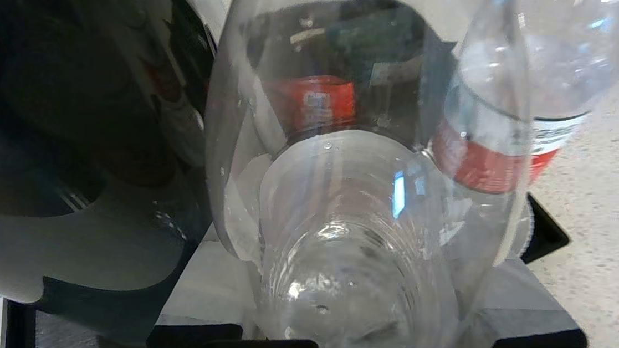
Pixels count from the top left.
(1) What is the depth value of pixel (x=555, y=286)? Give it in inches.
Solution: ~9.9 inches
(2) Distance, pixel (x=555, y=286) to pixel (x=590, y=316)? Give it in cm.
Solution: ~2.6 centimeters
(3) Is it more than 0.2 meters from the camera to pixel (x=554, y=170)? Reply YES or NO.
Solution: YES
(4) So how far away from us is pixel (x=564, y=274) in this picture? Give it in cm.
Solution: ~25.7 centimeters
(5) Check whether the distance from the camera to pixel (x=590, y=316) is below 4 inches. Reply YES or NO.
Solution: NO
